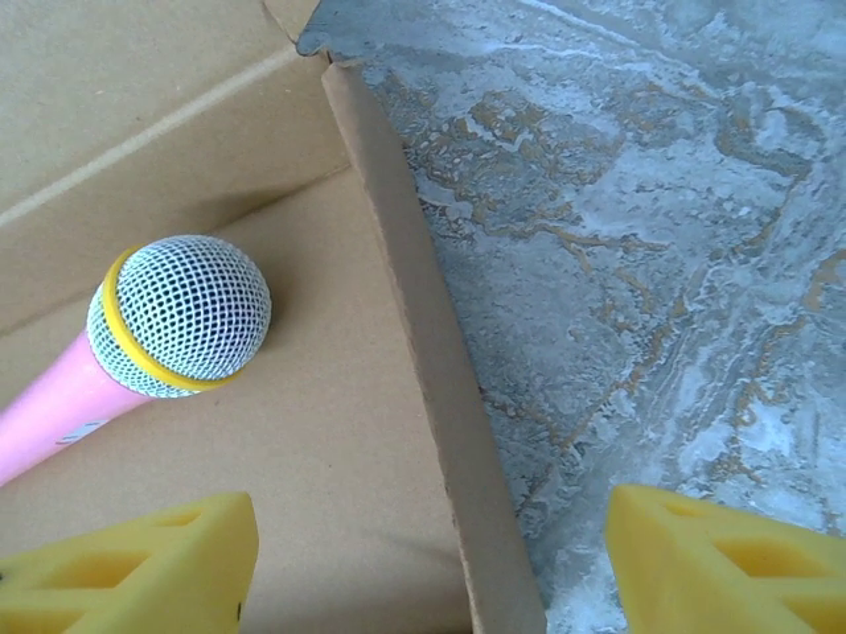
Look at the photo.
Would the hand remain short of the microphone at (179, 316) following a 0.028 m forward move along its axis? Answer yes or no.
Yes.

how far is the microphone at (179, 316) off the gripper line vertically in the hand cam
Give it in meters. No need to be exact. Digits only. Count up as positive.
+0.01

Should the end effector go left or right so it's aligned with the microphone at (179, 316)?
left

